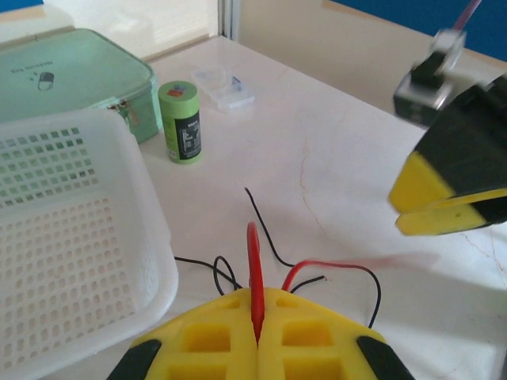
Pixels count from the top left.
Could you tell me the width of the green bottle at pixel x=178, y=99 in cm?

5

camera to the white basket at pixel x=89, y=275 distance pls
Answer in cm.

32

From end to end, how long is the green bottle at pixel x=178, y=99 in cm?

11

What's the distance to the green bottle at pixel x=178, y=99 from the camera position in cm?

38

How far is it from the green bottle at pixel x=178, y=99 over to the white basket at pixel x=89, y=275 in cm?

22

